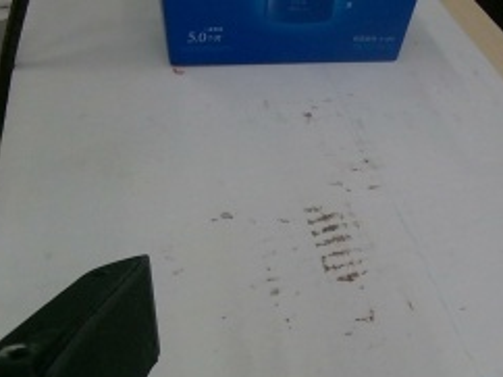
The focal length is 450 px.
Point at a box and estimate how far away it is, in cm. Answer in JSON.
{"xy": [287, 28], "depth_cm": 44.1}
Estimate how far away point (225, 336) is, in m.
0.290
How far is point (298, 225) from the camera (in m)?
0.349
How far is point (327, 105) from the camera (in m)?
0.441
